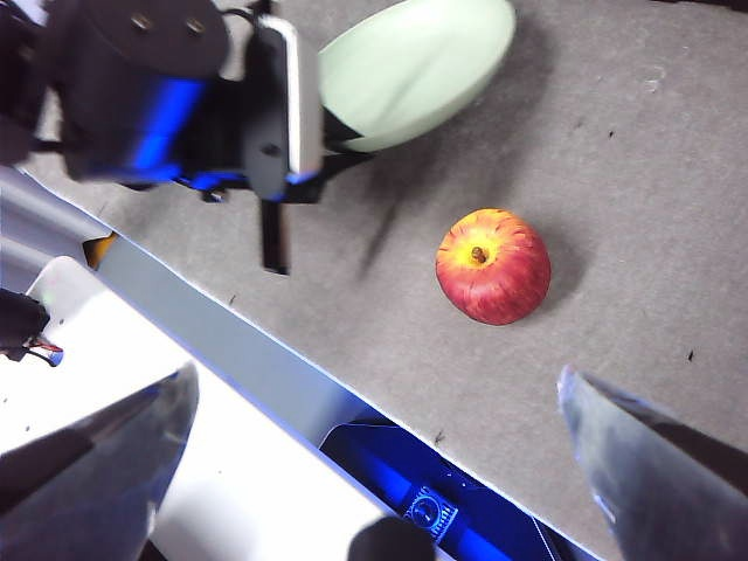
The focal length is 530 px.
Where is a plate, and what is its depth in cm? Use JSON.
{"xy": [422, 63], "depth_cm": 40.8}
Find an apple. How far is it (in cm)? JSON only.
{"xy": [493, 265], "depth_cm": 31.3}
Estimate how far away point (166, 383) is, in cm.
11.5
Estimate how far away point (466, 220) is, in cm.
33.3
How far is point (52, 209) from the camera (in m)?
1.546
